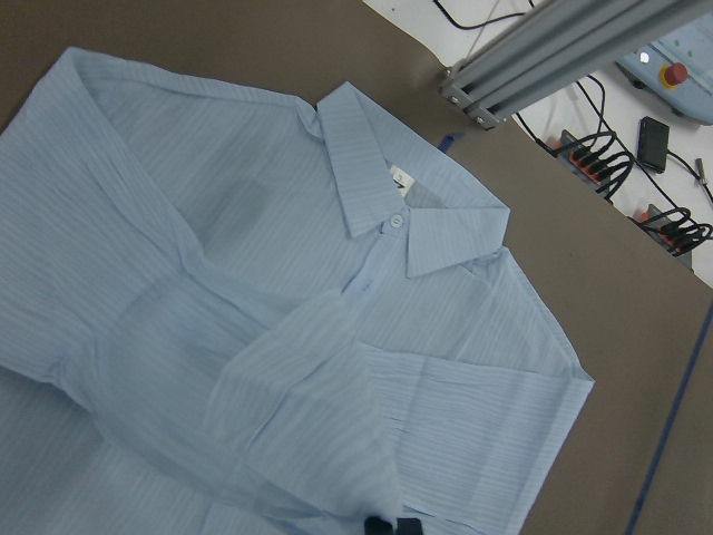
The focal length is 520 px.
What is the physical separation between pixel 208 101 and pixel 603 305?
1.464 feet

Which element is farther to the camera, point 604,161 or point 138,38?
point 604,161

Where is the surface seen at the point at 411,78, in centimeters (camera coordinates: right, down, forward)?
(5.1, -17.8, 48.2)

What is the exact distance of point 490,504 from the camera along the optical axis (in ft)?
1.588

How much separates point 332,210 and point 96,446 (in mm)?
253

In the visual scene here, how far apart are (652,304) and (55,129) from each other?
61.0 cm

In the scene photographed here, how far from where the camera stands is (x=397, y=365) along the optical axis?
460 mm

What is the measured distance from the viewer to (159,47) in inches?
15.69

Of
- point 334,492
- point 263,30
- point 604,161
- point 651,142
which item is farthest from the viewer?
point 651,142

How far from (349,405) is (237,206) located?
24.1 centimetres

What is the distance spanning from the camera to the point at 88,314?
14.46 inches

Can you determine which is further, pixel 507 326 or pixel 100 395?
pixel 507 326

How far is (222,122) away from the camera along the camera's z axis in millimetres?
413

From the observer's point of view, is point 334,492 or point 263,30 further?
point 263,30

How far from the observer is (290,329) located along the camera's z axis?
0.411m

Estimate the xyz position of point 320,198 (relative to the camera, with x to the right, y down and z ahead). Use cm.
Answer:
(-3.1, -6.1, 44.2)

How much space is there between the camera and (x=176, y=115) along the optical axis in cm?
40.0

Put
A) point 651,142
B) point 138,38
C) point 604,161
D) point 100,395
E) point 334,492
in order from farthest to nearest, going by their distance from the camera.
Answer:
point 651,142 > point 604,161 > point 138,38 > point 100,395 > point 334,492

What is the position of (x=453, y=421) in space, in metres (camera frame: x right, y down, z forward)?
(0.090, 0.140, 0.479)

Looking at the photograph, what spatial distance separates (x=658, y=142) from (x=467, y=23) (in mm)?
352

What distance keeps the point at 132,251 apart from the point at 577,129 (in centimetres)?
59.4

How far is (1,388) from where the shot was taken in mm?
347

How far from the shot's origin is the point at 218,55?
41.6cm
